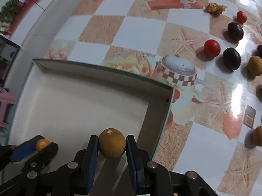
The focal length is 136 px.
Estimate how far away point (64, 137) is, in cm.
17.2
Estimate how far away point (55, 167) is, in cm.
16.7
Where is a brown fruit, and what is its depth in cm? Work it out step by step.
Location: (111, 143)
Edge pixels: (112, 128), (112, 159)
Size in pixels = 159 − 128 = 31 px
True size ≈ 2.6 cm
Depth = focal length × true size / size in pixels = 136 × 2.6 / 31 = 11.4 cm
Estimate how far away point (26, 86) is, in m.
0.18
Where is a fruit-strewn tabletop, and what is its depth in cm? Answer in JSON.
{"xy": [137, 28], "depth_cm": 17.4}
